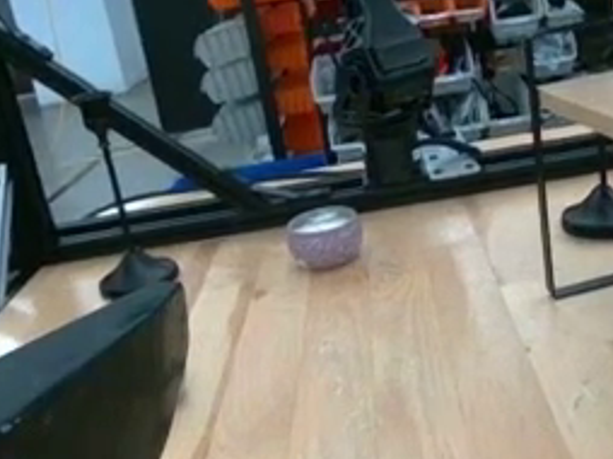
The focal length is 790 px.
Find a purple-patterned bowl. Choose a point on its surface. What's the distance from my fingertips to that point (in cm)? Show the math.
Where the fingertips would meet: at (462, 313), depth ~ 10.9 cm
Purple-patterned bowl: at (324, 237), depth ~ 63.4 cm
Forward = object depth - fingertip depth = 63.4 - 10.9 = 52.5 cm
Right of the fingertips ~ -6.0 cm
Down from the fingertips ~ 2.9 cm
Straight-line distance = sqrt(forward**2 + right**2 + down**2) = sqrt(52.5**2 + (-6.0)**2 + 2.9**2) = 52.9 cm
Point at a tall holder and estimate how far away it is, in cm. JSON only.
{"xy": [604, 218], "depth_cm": 62.1}
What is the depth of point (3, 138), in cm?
73.6
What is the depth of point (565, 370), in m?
0.45
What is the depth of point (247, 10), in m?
2.87
